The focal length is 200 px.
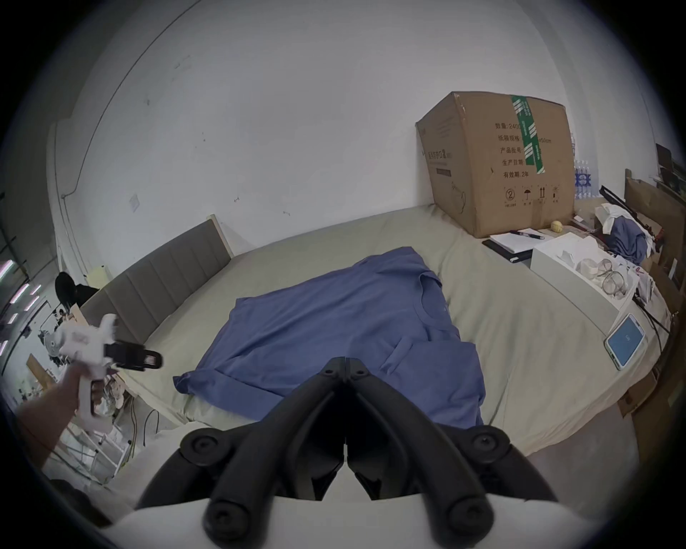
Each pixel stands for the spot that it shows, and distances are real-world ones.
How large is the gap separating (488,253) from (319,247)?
721 millimetres

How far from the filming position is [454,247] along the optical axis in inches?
23.95

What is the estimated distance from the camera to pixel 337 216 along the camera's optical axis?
1.25 m

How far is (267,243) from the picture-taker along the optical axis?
1.41 m

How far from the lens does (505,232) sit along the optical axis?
1.815 feet

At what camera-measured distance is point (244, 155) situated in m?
1.11

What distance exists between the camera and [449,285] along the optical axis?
0.45 meters

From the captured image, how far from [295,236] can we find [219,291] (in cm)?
64.7

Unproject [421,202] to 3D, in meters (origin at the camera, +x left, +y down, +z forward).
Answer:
(-0.472, -0.436, 1.110)

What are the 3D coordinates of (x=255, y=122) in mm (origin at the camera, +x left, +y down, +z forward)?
(561, -979, 990)

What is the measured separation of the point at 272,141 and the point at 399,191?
85.1 cm

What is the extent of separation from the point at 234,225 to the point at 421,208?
1329 millimetres

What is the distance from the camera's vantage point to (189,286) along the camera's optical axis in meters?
0.96

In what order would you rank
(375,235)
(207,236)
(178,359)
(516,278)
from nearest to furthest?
(516,278)
(178,359)
(375,235)
(207,236)

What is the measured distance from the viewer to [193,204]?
136.1 centimetres

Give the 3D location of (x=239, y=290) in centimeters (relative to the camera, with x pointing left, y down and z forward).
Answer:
(44.3, 6.7, 79.7)

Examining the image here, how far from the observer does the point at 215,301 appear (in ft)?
2.55

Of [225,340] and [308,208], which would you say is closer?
[225,340]

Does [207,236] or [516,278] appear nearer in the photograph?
[516,278]

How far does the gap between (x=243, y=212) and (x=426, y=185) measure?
1.25 meters

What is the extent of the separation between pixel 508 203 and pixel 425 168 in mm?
649

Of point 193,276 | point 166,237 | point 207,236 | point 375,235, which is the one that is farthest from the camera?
point 166,237
